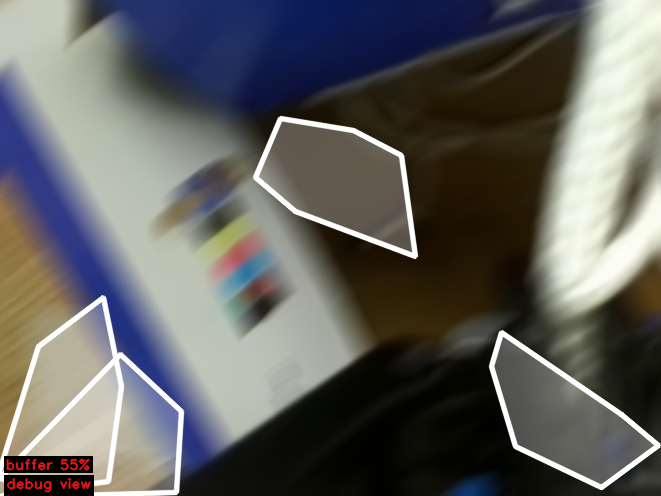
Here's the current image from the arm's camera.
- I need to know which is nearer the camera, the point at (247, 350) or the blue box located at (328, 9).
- the blue box located at (328, 9)
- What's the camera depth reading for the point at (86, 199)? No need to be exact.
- 17 centimeters
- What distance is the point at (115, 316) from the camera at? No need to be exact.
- 17 centimeters
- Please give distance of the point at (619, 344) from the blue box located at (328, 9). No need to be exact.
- 9 centimeters
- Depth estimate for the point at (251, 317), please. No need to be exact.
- 20 centimeters
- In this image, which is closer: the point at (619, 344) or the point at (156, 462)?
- the point at (619, 344)
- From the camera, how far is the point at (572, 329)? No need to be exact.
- 15 centimeters
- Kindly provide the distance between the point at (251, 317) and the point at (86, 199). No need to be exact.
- 5 centimeters
